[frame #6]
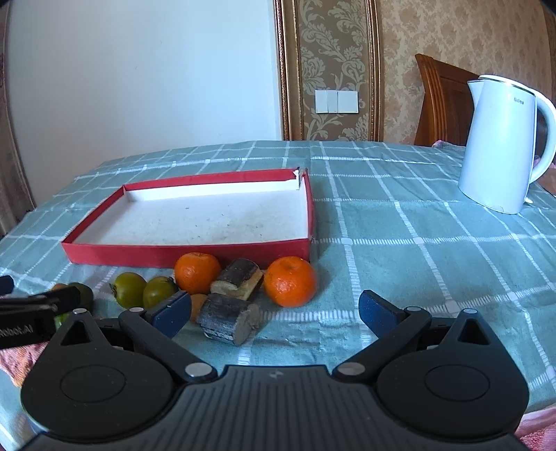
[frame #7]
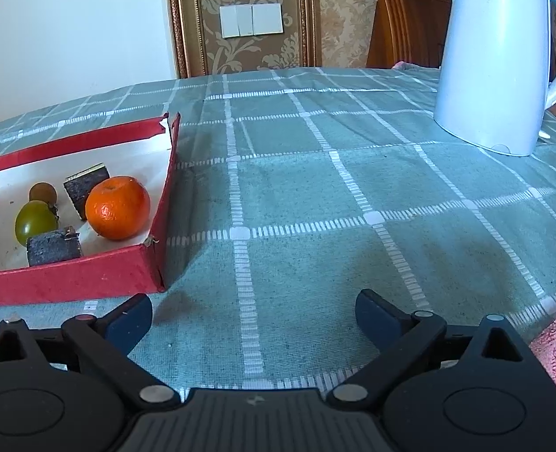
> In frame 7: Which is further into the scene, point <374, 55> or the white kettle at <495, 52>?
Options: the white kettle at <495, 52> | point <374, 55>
point <374, 55>
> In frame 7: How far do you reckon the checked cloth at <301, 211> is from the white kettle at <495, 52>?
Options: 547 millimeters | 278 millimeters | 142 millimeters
278 millimeters
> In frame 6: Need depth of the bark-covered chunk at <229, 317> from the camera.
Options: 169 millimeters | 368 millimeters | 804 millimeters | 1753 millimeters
169 millimeters
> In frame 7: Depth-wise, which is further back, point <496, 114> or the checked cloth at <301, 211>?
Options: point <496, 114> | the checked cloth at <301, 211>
point <496, 114>
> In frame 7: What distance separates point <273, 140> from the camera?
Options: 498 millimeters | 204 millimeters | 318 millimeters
318 millimeters
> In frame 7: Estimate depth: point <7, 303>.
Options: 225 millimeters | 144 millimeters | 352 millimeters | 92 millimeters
144 millimeters
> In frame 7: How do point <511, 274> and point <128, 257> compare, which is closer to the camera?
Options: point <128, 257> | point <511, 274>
point <128, 257>
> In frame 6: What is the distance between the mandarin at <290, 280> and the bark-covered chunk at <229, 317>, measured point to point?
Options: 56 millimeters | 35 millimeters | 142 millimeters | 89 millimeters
56 millimeters
